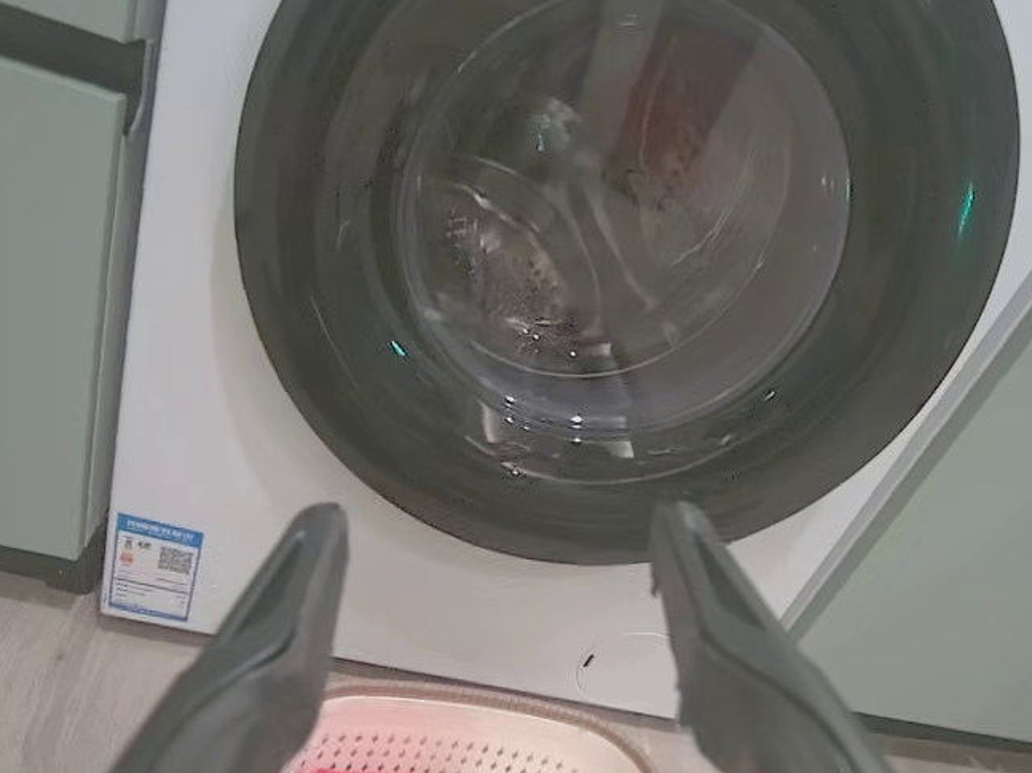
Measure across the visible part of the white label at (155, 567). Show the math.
Actual size ≈ 7.1 cm
Edge pixels: (112, 560), (197, 574)
Apparent size = √((197 − 112)² + (574 − 560)²) = 86 px
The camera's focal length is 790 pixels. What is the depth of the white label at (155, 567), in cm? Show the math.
Depth = focal length × actual size ÷ apparent size = 790 × 7.1 ÷ 86 = 65.2 cm
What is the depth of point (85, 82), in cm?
46.0
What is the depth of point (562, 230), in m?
0.555
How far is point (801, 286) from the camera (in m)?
0.566
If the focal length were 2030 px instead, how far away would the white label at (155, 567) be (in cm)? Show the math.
Depth = focal length × actual size ÷ apparent size = 2030 × 7.1 ÷ 86 = 167.6 cm
